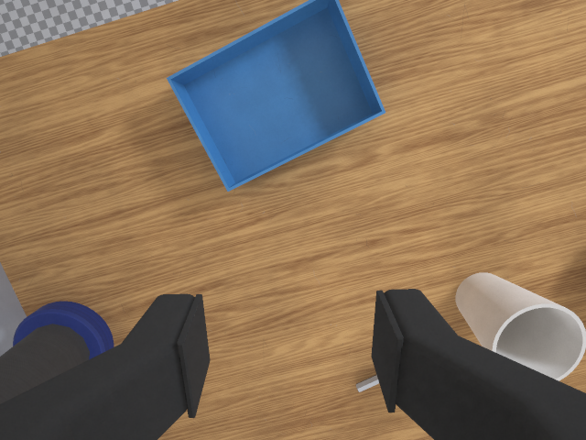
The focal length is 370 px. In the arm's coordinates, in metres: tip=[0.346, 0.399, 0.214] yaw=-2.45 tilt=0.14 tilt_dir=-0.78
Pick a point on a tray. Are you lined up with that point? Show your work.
Tray: pixel (277, 92)
Where the gripper would land: (291, 182)
Offset right in the image ≈ -0.011 m
Offset up in the image ≈ 0.079 m
Image right, in the arm's axes = (cos(yaw), sin(yaw)) = (cos(-2.45), sin(-2.45)) = (-0.770, -0.638)
Image up, in the arm's axes = (-sin(yaw), cos(yaw)) = (0.638, -0.770)
Move = offset right × image right + offset up × image up = -0.011 × (-0.770, -0.638) + 0.079 × (0.638, -0.770) = (0.059, -0.054) m
New position = tip + move = (0.346, 0.399) + (0.059, -0.054) = (0.405, 0.345) m
Length of the move = √(0.059² + (-0.054)²) = 0.080 m
Lined up (within 0.02 m)? 0.080 ≥ 0.02, so no
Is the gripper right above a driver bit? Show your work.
Driver bit: pixel (367, 383)
Where the gripper would land: (291, 182)
Offset right in the image ≈ 0.074 m
Offset up in the image ≈ -0.209 m
Image right, in the arm's axes = (cos(yaw), sin(yaw)) = (cos(-2.45), sin(-2.45)) = (-0.770, -0.638)
Image up, in the arm's axes = (-sin(yaw), cos(yaw)) = (0.638, -0.770)
Move = offset right × image right + offset up × image up = 0.074 × (-0.770, -0.638) + (-0.209) × (0.638, -0.770) = (-0.190, 0.114) m
New position = tip + move = (0.346, 0.399) + (-0.190, 0.114) = (0.156, 0.513) m
Length of the move = √((-0.190)² + 0.114²) = 0.222 m
Lined up (within 0.02 m)? 0.222 ≥ 0.02, so no
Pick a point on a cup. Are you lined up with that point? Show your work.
Cup: pixel (526, 335)
Where the gripper would land: (291, 182)
Offset right in the image ≈ 0.206 m
Offset up in the image ≈ -0.134 m
Image right, in the arm's axes = (cos(yaw), sin(yaw)) = (cos(-2.45), sin(-2.45)) = (-0.770, -0.638)
Image up, in the arm's axes = (-sin(yaw), cos(yaw)) = (0.638, -0.770)
Move = offset right × image right + offset up × image up = 0.206 × (-0.770, -0.638) + (-0.134) × (0.638, -0.770) = (-0.244, -0.028) m
New position = tip + move = (0.346, 0.399) + (-0.244, -0.028) = (0.102, 0.371) m
Length of the move = √((-0.244)² + (-0.028)²) = 0.246 m
Lined up (within 0.02 m)? 0.246 ≥ 0.02, so no
